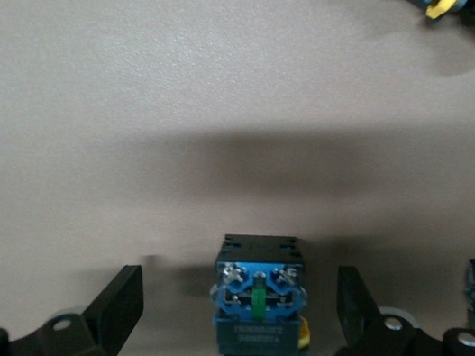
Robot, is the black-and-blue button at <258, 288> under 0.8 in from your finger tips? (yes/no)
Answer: no
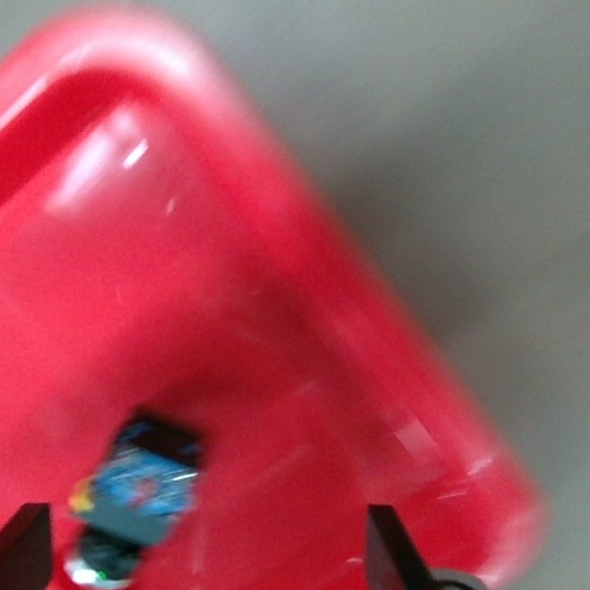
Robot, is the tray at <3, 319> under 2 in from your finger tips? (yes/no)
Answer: no
